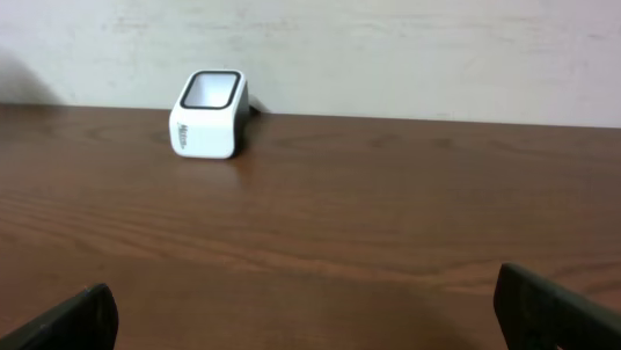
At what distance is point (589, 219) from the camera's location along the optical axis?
1.252 ft

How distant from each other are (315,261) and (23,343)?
0.282 m

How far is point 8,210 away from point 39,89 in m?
0.370

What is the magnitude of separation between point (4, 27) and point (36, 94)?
121 millimetres

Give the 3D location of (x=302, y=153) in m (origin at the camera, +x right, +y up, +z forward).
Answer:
(-0.011, 0.029, 0.506)

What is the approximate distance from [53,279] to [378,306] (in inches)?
10.91

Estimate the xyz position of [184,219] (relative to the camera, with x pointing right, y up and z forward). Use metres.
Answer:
(-0.132, -0.047, 0.389)

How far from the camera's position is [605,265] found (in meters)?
0.328

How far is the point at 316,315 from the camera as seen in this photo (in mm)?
287

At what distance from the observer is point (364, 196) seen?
0.420m

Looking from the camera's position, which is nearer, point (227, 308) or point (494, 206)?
point (227, 308)

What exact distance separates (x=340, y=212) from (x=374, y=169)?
0.099 m

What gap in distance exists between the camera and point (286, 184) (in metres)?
0.440

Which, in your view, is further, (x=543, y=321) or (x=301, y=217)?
(x=301, y=217)

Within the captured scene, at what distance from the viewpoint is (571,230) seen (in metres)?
0.368

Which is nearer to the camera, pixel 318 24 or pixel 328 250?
pixel 328 250

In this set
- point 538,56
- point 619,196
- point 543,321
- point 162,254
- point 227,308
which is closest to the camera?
point 543,321

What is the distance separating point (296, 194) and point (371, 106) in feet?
0.776

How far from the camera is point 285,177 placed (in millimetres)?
455

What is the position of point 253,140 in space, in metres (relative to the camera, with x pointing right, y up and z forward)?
(-0.083, 0.049, 0.538)

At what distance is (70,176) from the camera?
460mm

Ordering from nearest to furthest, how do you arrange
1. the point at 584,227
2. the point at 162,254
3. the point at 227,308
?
1. the point at 227,308
2. the point at 162,254
3. the point at 584,227

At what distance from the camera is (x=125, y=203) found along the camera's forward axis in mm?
413
